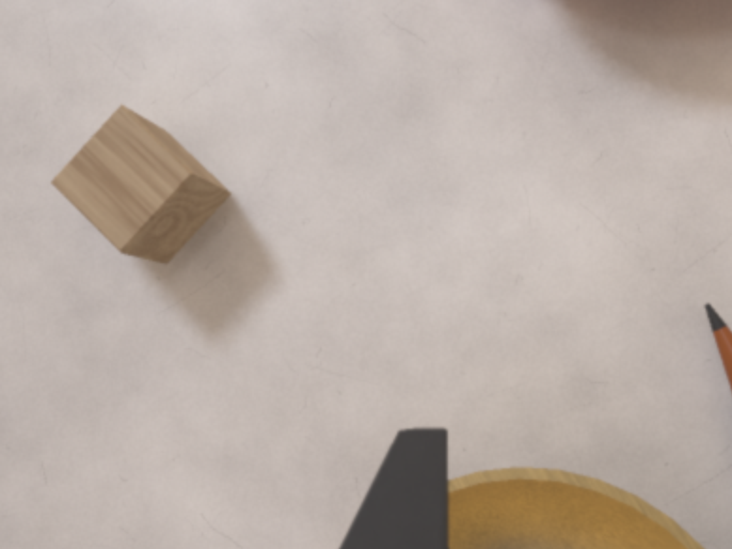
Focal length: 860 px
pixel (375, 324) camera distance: 255 mm.
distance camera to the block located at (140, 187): 242 mm.
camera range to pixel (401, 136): 259 mm.
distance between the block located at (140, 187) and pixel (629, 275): 139 mm.
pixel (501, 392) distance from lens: 246 mm.
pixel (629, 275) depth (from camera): 241 mm.
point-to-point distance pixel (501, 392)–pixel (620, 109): 90 mm.
